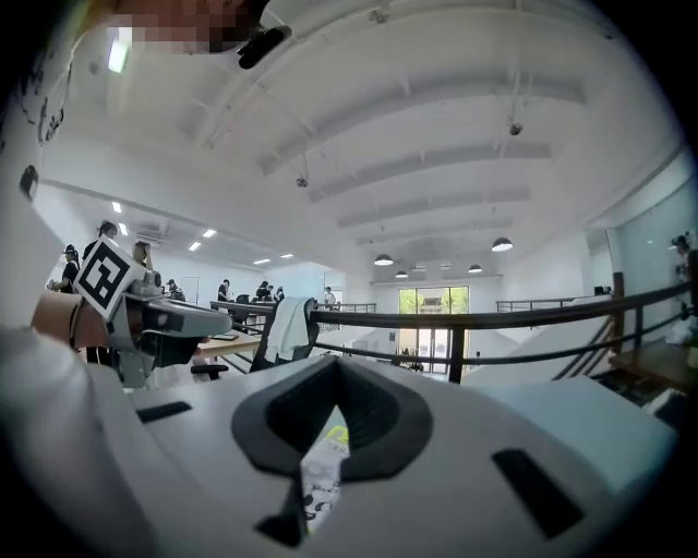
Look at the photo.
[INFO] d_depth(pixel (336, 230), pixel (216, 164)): 3.09m
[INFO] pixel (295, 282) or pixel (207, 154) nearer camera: pixel (207, 154)
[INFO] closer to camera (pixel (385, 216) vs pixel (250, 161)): pixel (250, 161)
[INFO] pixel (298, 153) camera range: 2.38m
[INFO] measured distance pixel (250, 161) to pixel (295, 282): 4.53m
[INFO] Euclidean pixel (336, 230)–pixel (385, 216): 1.62m
